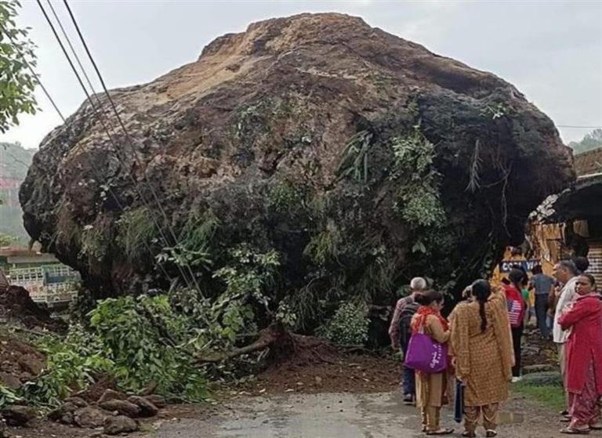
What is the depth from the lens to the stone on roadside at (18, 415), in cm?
743.0
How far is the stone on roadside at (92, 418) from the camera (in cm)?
771.1
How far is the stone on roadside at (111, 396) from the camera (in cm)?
853.1
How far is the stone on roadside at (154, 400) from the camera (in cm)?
896.9
